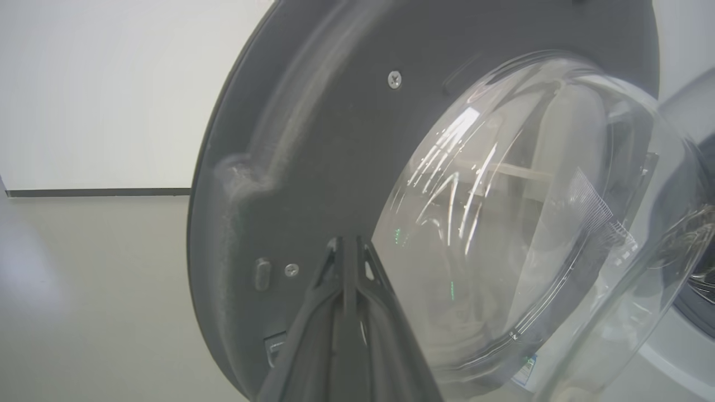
the point at (654, 364) distance from viewpoint: 14.9 inches
